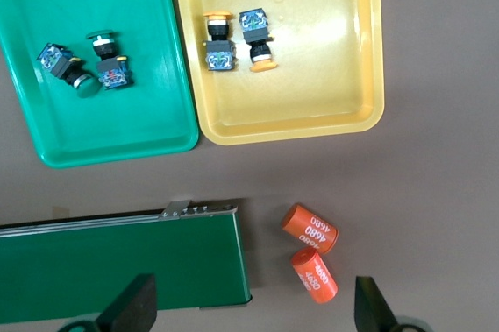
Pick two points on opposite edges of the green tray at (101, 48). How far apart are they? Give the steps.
Actual size ≈ 25.2 cm
Edge pixels: (8, 67), (177, 33)
Size in the image = √((177 − 8)² + (67 − 33)²) = 172 px
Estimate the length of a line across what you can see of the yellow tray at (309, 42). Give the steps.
Actual size ≈ 26.4 cm
Edge pixels: (186, 47), (380, 40)
Size in the image = √((380 − 186)² + (47 − 40)²) = 194 px
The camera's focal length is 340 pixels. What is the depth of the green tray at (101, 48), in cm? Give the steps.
Distance from the camera = focal length × actual size / size in the image = 340 × 25.2 / 172 = 49.8 cm
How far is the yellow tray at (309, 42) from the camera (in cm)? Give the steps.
Distance from the camera = focal length × actual size / size in the image = 340 × 26.4 / 194 = 46.3 cm
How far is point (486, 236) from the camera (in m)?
0.554
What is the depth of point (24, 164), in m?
0.543
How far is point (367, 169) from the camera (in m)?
0.530
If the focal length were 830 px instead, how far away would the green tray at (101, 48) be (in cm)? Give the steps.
Distance from the camera = focal length × actual size / size in the image = 830 × 25.2 / 172 = 121.6 cm
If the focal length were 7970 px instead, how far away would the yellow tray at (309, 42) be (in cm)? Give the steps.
Distance from the camera = focal length × actual size / size in the image = 7970 × 26.4 / 194 = 1084.6 cm
